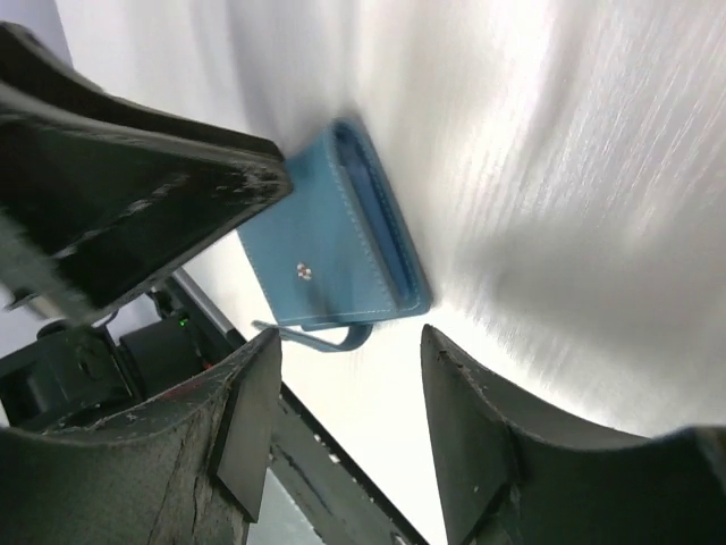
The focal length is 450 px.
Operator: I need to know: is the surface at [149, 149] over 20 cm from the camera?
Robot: No.
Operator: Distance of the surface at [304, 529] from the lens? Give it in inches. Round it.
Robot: It's roughly 15 in from the lens.
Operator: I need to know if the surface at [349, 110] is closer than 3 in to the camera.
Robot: No.
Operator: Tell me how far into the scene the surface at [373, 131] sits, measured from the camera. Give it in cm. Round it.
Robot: It's roughly 16 cm from the lens.
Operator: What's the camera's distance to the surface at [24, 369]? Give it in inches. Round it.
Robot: About 13 in from the camera.
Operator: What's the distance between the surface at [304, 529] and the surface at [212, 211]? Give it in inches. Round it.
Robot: About 13 in apart.
